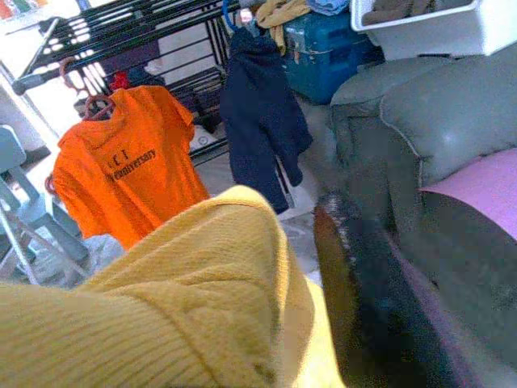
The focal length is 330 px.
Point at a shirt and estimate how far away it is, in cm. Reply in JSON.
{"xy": [126, 177], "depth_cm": 77.4}
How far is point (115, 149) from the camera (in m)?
0.760
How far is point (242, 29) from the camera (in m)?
0.710
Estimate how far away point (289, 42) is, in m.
1.042
